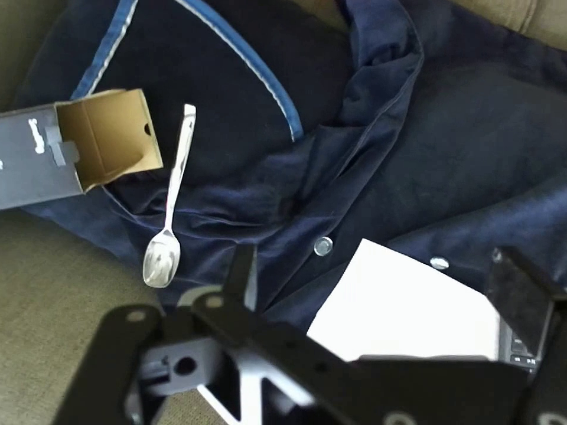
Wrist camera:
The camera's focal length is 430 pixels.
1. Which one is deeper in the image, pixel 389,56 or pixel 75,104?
pixel 389,56
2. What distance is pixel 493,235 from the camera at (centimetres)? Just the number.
43.2
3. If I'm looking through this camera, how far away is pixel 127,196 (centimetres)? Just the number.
48.4
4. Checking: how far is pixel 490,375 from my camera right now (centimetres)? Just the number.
9.0
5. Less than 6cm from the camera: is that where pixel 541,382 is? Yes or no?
no
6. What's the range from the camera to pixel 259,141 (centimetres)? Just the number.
49.3
